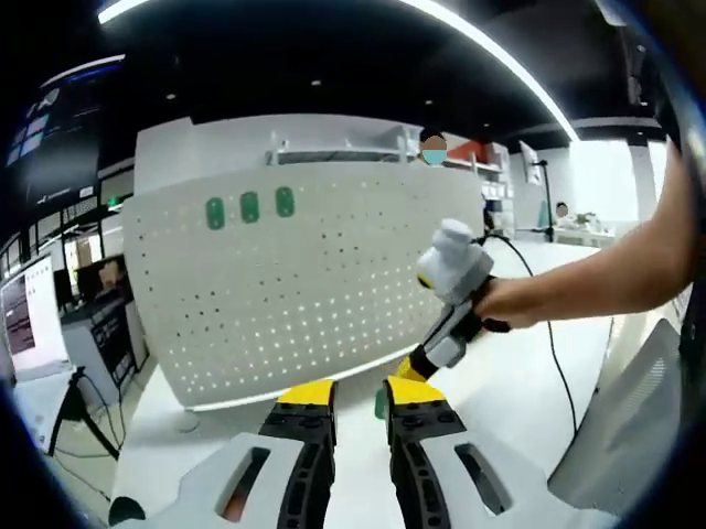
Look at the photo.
what depth is the upright pegboard located at (x=276, y=287) at
Answer: ~331 mm
Could you estimate how far the white table located at (x=507, y=397) is from the camera?
Answer: ~268 mm
For the log: distance between the white table located at (x=507, y=397) and the spot at (x=496, y=321)?
Answer: ~164 mm
please estimate depth for the spot at (x=306, y=230)
Answer: ~337 mm
Tell me how far into the scene the spot at (x=311, y=250) sits, measured from the camera.
Answer: ~346 mm
How far does the spot at (x=530, y=144) lie from the point of view of this shot?
Answer: ~3718 mm
Distance of the spot at (x=224, y=330) from the lens?
Answer: ~304 mm
